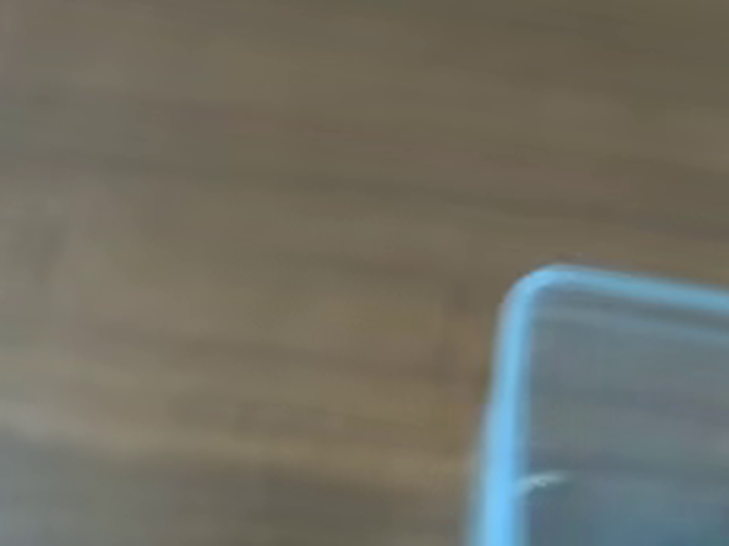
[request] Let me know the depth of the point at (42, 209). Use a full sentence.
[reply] The point at (42, 209) lies at roughly 17.0 in from the camera.
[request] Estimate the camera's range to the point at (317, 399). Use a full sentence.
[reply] Measured from the camera, the point at (317, 399) is 15.4 in away.
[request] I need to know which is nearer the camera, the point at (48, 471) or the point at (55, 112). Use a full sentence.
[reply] Comparing the point at (48, 471) and the point at (55, 112), the smaller distance from the camera belongs to the point at (48, 471).
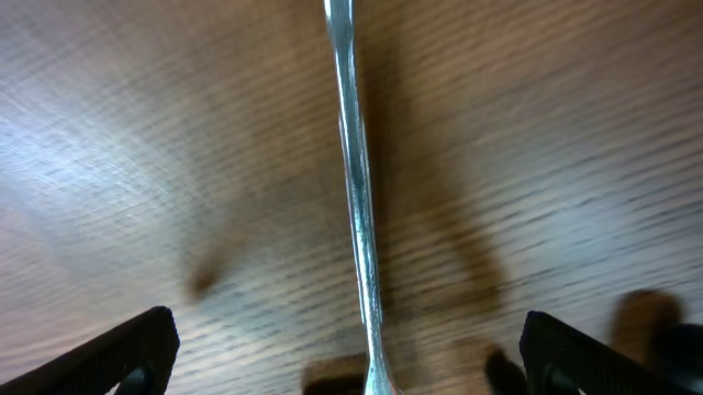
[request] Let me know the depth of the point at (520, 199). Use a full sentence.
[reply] The point at (520, 199) lies at roughly 3.6 in from the camera.
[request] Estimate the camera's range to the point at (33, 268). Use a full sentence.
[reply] Measured from the camera, the point at (33, 268) is 3.9 in away.
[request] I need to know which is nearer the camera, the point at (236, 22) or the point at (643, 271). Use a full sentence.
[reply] Comparing the point at (236, 22) and the point at (643, 271), the smaller distance from the camera belongs to the point at (236, 22).
